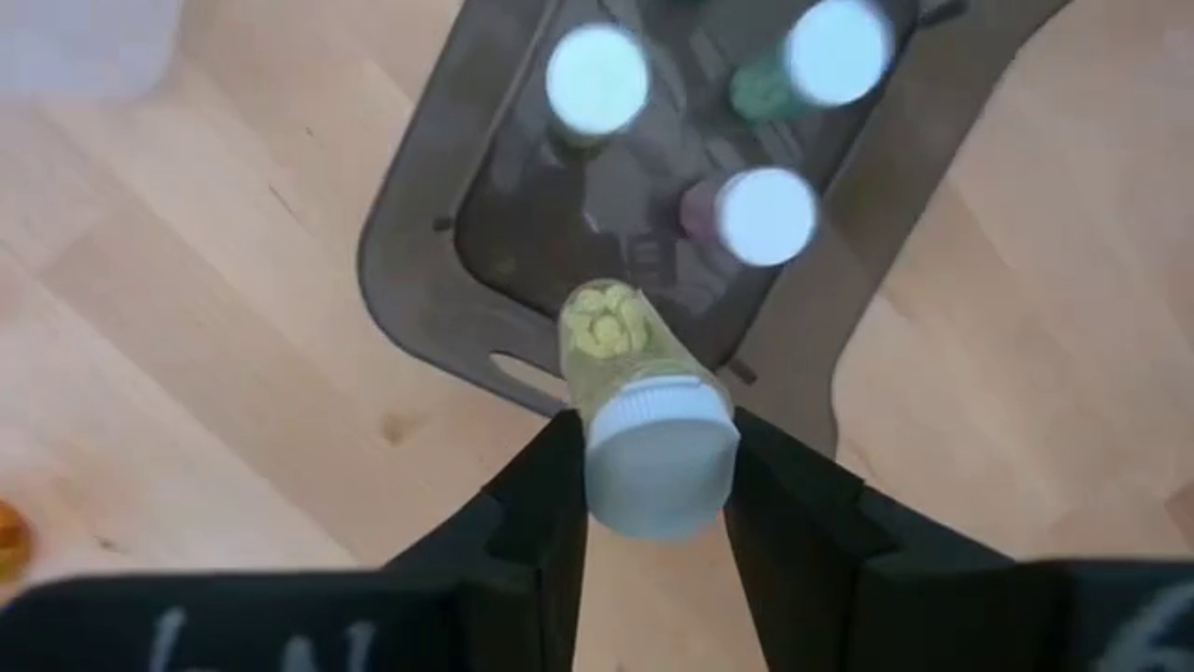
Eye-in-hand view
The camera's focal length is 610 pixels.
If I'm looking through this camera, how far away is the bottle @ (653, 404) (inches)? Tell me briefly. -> The bottle @ (653, 404) is at a depth of 4 inches.
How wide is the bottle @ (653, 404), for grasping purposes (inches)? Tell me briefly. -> To fit around the bottle @ (653, 404), the fingers should spread 1 inch.
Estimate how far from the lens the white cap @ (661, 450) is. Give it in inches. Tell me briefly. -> Looking through the camera, the white cap @ (661, 450) is about 4 inches away.
